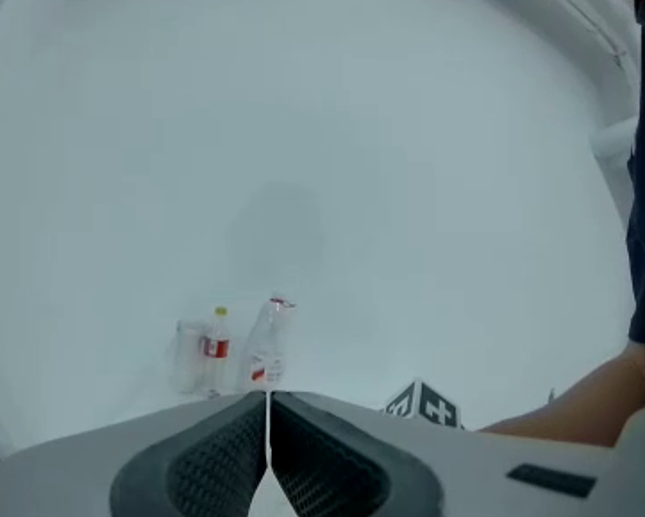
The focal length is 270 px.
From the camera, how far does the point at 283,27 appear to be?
2.679 ft

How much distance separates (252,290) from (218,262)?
125 mm

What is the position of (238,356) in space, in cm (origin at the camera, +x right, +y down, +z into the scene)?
(-22.8, 27.9, 70.2)

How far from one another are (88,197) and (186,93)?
46.2cm

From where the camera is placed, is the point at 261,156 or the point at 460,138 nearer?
the point at 261,156

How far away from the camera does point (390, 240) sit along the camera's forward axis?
835mm

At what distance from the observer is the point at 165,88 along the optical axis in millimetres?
700

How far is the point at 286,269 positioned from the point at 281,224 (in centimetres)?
12.9

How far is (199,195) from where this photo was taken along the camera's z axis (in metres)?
0.705

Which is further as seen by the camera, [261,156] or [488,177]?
[488,177]

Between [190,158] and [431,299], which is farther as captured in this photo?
[431,299]

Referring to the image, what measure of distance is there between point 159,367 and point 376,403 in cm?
66.7

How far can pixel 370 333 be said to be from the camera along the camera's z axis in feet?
2.626

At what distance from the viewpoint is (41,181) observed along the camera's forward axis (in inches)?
22.71

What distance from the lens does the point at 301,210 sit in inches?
30.40

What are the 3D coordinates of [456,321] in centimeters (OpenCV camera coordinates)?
(45.3, 20.6, 87.9)

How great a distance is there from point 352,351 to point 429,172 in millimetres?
633

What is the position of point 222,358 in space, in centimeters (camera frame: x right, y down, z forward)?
(-26.0, 27.2, 65.9)

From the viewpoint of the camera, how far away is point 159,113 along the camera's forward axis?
0.692 meters

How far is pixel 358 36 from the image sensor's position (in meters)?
0.885

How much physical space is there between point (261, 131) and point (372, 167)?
36.2 centimetres
